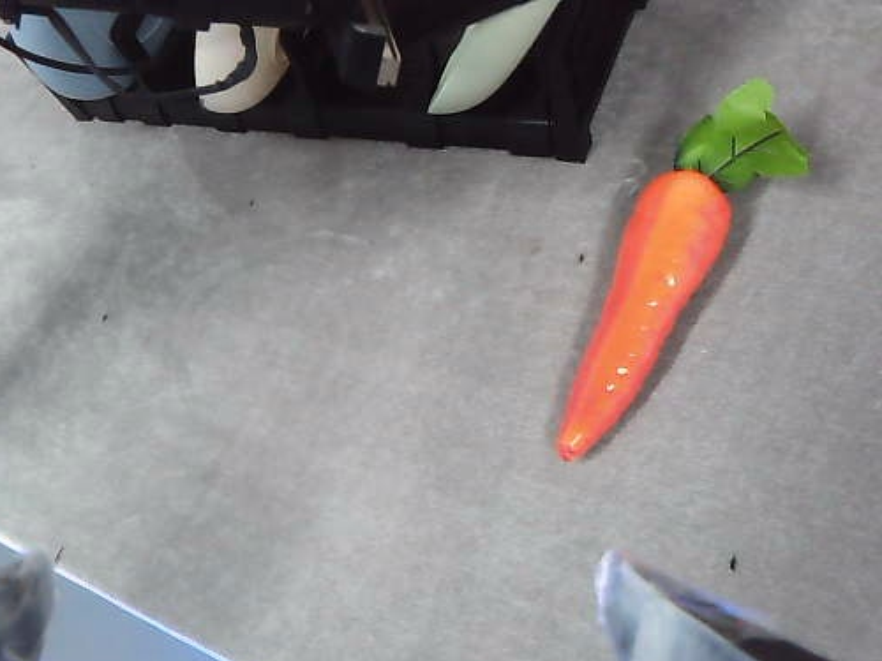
left or right from the gripper to the carrot	Right.
wrist-cam vertical offset from the gripper axis to the carrot	Up by 2.0 cm.
TCP advance needed to reach the carrot	24.2 cm.
